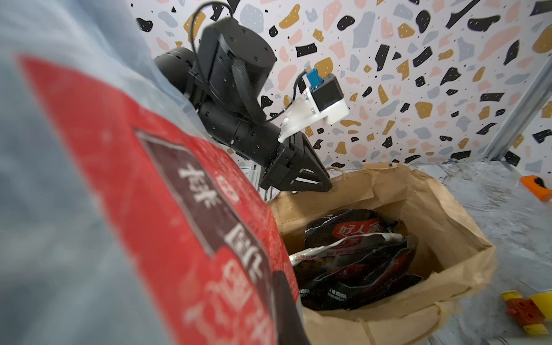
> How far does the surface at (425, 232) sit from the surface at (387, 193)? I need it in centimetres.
~7.3 cm
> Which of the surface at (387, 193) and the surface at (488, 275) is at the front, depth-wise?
The surface at (488, 275)
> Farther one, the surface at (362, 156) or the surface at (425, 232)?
The surface at (362, 156)
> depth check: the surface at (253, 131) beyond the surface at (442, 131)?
No
